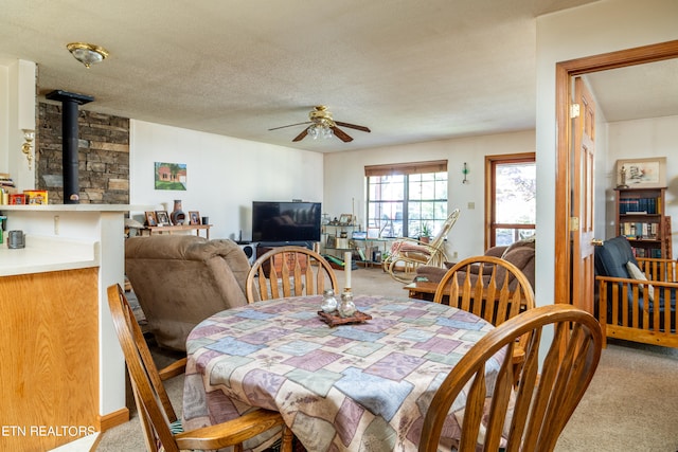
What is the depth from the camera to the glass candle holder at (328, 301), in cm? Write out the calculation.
Edge pixels: (329, 288), (329, 313)
True size parallel to the image plane ≈ 9.1 cm
Size in pixels = 313 - 288 = 25 px
Focal length ≈ 400 px
Distance from the camera = focal length × true size / size in pixels = 400 × 9.1 / 25 = 145.6 cm
